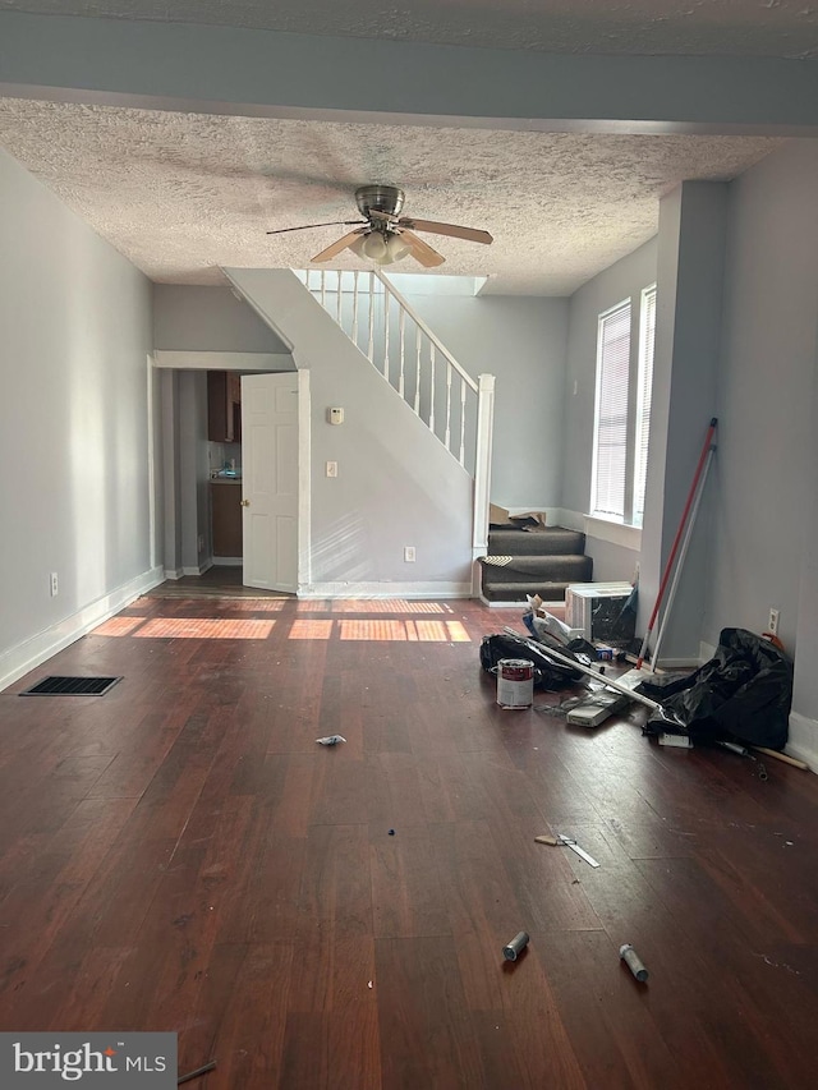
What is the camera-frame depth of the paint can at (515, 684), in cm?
405.9
